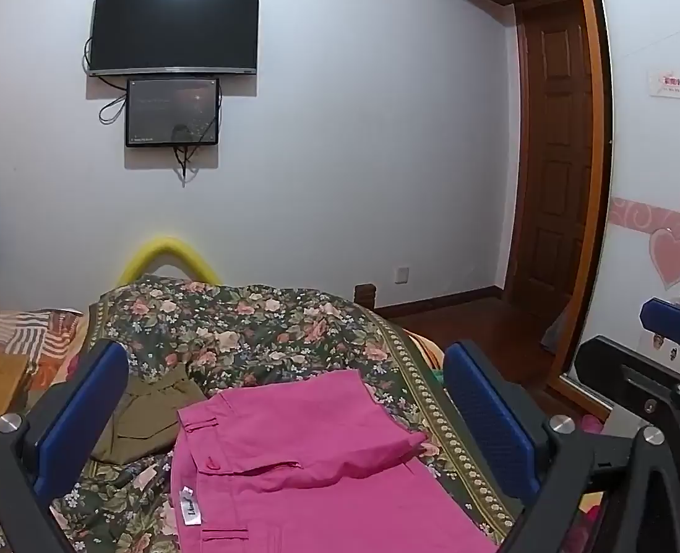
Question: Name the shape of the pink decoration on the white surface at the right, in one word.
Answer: Heart

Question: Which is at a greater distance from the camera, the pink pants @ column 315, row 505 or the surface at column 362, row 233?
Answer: surface at column 362, row 233

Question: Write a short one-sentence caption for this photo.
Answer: Pink pants lie on a floral-covered bed between blue-padded grippers.

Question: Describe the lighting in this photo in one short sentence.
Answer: The room is lit by soft, fairly dim indoor light.

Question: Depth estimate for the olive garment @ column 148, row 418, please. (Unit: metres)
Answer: 0.58

